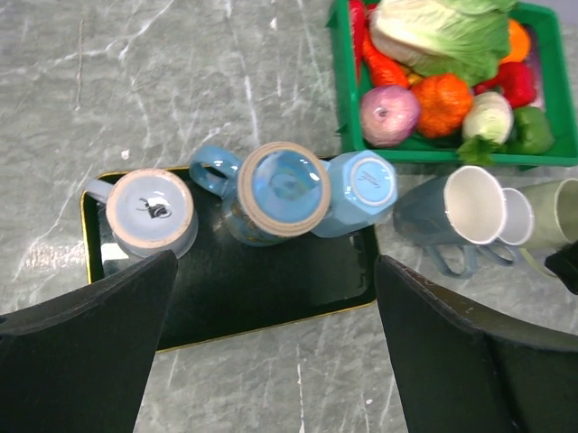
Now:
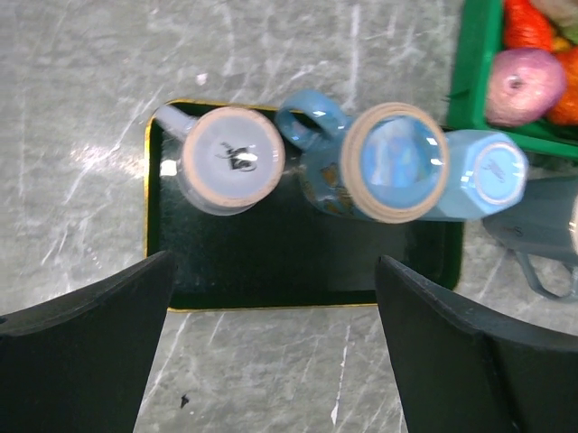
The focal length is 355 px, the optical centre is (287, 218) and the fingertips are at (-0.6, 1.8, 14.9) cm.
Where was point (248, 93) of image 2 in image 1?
[168, 158]
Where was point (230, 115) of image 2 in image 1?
[142, 176]
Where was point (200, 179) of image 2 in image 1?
[123, 230]
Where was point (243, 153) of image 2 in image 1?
[158, 204]
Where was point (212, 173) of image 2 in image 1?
[135, 224]
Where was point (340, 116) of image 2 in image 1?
[234, 161]
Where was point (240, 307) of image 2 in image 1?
[190, 343]
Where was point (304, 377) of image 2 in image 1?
[265, 402]
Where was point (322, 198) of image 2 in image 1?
[241, 231]
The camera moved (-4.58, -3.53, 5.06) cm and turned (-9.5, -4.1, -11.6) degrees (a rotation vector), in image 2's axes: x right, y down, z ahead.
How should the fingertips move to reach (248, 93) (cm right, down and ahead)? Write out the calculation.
Same point in image 1: (168, 158)
Lens distortion: small
Corrected for the turn = (168, 158) rotated by (9.5, 4.1, 11.6) degrees = (211, 76)
Shift in x = 211 - 248 = -37 px
Pixels from centre = 211 - 287 = -76 px
Depth = (focal length * move right - pixels from centre * move ahead) / shift = (355 * (-4.58) - (-76) * 5.06) / (-37) = (-1625.9 - (-384.56)) / (-37) = -1241.34 / (-37) = 33.5 cm
Right of the camera = (x - centre x) * depth / focal length = (248 - 287) * 33.5 / 355 = -3.7 cm
Down from the camera = (y - centre y) * depth / focal length = (93 - 218) * 33.5 / 355 = -11.8 cm
From the fingertips = (right, down, depth) - fingertips = (-3.7, -11.8, 33.5) - (-0.6, 1.8, 14.9) = (-3.1, -13.6, 18.6) cm
Would closing now pinch that exact spot? no
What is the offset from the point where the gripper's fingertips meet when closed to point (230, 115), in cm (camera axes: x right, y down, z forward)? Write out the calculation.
Same point in image 1: (142, 176)
Lens distortion: small
Corrected for the turn = (142, 176) rotated by (9.5, 4.1, 11.6) degrees = (183, 90)
Shift in x = 183 - 230 = -47 px
Pixels from centre = 183 - 287 = -104 px
Depth = (focal length * move right - pixels from centre * move ahead) / shift = (355 * (-4.58) - (-104) * 5.06) / (-47) = (-1625.9 - (-526.24)) / (-47) = -1099.66 / (-47) = 23.4 cm
Right of the camera = (x - centre x) * depth / focal length = (230 - 287) * 23.4 / 355 = -3.8 cm
Down from the camera = (y - centre y) * depth / focal length = (115 - 218) * 23.4 / 355 = -6.8 cm
From the fingertips = (right, down, depth) - fingertips = (-3.8, -6.8, 23.4) - (-0.6, 1.8, 14.9) = (-3.2, -8.6, 8.5) cm
Would closing now pinch that exact spot? no
